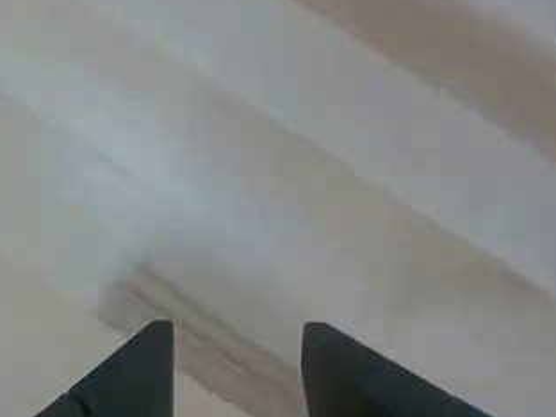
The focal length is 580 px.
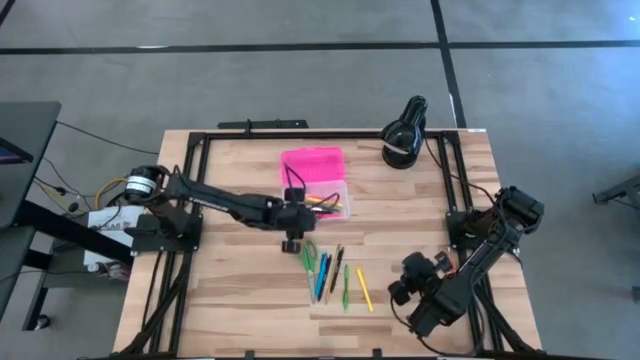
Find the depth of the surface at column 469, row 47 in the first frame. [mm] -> 230
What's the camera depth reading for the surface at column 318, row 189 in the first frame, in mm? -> 198
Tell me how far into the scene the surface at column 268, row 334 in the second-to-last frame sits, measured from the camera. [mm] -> 179
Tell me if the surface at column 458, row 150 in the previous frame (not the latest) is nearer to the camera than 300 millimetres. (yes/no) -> Yes
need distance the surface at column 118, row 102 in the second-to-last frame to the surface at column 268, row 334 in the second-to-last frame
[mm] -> 90
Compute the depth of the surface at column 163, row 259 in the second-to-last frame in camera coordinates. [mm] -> 177
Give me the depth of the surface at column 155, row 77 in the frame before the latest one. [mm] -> 194
